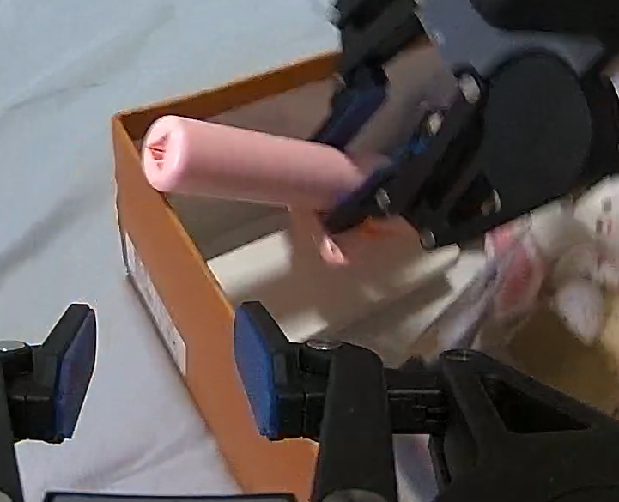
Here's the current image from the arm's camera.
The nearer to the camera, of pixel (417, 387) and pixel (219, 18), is pixel (417, 387).
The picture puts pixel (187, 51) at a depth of 0.430 meters.
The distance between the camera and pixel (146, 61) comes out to 0.418 meters.
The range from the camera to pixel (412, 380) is 0.104 meters.
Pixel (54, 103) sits 0.381 meters from the camera.
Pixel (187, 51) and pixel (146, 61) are 0.031 meters apart.
